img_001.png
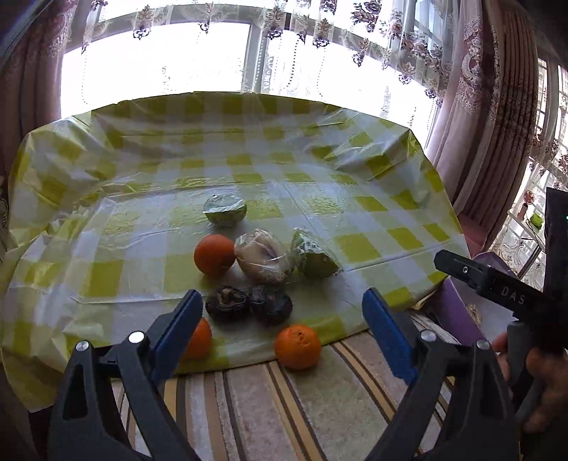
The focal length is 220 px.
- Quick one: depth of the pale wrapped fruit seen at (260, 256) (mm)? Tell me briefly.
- Maybe 211 mm.
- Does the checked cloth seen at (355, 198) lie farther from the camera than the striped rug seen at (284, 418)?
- Yep
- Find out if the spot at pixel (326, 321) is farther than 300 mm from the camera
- Nope
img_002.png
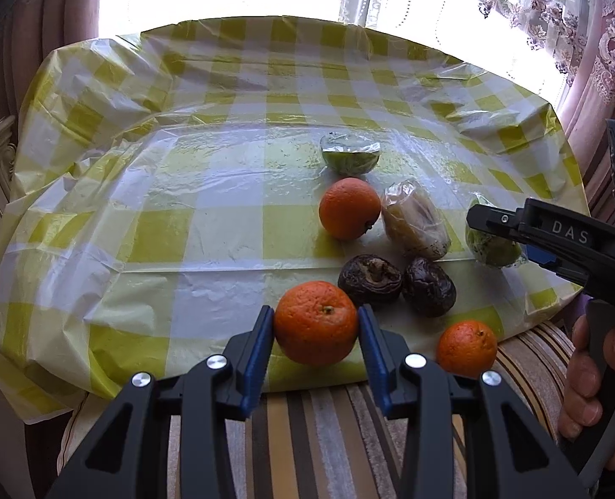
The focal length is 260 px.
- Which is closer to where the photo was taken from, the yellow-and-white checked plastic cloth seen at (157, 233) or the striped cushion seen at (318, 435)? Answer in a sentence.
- The striped cushion is closest.
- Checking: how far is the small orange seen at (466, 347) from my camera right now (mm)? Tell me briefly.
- Roughly 113 mm.
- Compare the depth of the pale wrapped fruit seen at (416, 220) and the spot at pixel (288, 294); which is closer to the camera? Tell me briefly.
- Should be the spot at pixel (288, 294).
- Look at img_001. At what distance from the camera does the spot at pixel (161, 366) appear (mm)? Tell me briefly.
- Estimated at 61 mm.
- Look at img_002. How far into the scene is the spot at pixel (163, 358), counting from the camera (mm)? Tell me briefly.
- 120 mm from the camera.
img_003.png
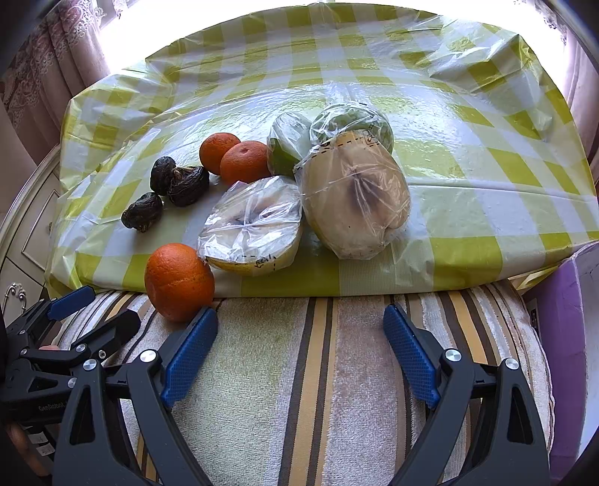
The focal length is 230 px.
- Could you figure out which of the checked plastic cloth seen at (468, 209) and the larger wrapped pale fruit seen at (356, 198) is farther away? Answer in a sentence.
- The checked plastic cloth is more distant.
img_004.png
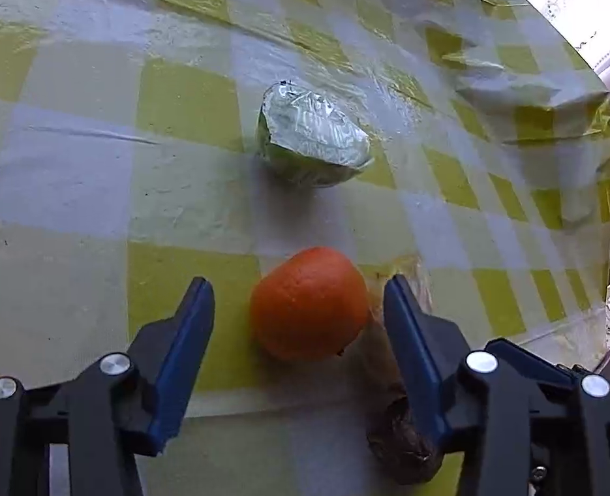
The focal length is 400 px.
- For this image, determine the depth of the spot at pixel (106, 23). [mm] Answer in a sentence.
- It's roughly 177 mm from the lens.
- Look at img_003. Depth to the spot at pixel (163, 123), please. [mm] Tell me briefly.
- Depth: 324 mm.
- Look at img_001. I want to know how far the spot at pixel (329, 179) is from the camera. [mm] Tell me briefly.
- Looks like 478 mm.
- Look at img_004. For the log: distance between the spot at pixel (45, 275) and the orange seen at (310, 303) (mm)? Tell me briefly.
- Just about 90 mm.
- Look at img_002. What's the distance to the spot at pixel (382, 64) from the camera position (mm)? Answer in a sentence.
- Its depth is about 479 mm.
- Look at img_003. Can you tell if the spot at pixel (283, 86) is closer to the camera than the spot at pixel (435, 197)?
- Nope
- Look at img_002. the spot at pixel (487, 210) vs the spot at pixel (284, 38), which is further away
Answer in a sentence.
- The spot at pixel (284, 38) is further.
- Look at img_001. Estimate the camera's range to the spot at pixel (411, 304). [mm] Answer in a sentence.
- The spot at pixel (411, 304) sits about 237 mm away.
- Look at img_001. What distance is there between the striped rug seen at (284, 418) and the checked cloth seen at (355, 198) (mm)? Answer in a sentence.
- I'd say 398 mm.
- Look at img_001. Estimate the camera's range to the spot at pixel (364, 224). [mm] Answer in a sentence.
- It's roughly 350 mm from the lens.
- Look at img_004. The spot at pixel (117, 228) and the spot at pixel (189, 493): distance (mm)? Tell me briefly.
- About 99 mm apart.
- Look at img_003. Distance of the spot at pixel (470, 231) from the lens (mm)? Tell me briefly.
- Close to 121 mm.
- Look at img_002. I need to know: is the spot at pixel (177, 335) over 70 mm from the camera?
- Yep
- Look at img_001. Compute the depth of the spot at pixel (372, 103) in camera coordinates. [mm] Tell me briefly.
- About 749 mm.
